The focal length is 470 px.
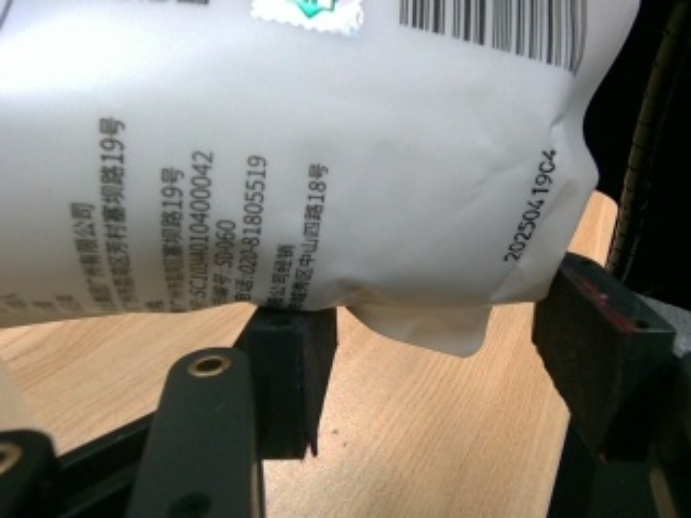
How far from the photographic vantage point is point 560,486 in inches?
6.71

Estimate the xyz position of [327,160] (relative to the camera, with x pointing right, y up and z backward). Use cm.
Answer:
(-0.2, 1.3, -6.0)

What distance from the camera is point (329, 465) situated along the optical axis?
16.4 cm

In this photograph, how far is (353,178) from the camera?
0.062m

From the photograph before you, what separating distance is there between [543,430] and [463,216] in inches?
5.76

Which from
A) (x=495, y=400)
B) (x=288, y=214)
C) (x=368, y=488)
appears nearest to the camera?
(x=288, y=214)

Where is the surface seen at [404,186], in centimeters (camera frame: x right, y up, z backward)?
(0.8, 1.0, -6.3)

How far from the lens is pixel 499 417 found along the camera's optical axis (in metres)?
0.182

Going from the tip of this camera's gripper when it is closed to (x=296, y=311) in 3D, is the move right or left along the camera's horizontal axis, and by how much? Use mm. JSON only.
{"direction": "left", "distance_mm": 28}

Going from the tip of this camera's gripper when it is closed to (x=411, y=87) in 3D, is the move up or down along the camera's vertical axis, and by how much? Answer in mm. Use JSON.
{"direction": "up", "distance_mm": 30}

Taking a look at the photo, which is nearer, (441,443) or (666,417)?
(666,417)

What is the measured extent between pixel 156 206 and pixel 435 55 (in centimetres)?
4.0

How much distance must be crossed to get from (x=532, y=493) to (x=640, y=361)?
117mm

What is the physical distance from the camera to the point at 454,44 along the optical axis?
61mm

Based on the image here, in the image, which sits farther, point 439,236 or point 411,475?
point 411,475

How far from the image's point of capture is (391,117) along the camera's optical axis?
61 millimetres

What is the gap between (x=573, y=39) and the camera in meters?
0.063

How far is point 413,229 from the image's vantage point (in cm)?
6.6

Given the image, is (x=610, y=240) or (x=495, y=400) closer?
(x=495, y=400)

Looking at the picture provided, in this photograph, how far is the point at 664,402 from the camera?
0.065 m

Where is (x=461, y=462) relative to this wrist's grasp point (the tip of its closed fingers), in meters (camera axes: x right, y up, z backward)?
(0.021, -0.066, -0.054)

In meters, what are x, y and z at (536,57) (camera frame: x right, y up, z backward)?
(0.027, 0.028, -0.063)

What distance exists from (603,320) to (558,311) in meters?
0.014

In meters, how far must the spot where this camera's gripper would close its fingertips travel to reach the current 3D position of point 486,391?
0.102

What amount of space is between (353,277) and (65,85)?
4.1cm

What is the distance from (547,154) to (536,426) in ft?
0.486

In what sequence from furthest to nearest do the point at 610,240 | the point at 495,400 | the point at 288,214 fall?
1. the point at 610,240
2. the point at 495,400
3. the point at 288,214
